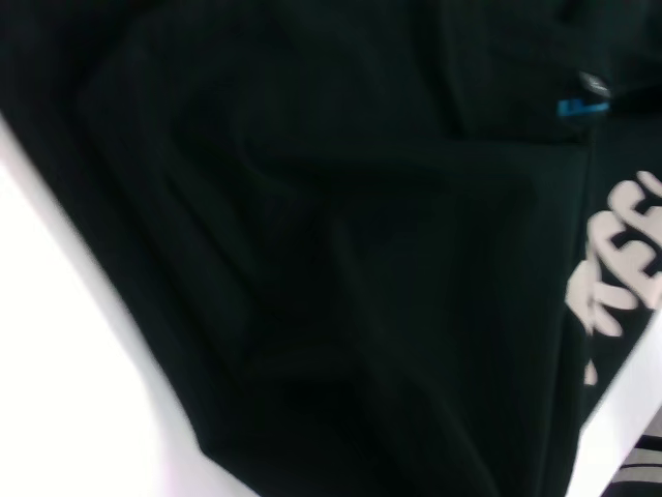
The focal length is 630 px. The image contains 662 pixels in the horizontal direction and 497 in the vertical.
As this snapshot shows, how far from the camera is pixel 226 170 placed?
0.215 meters
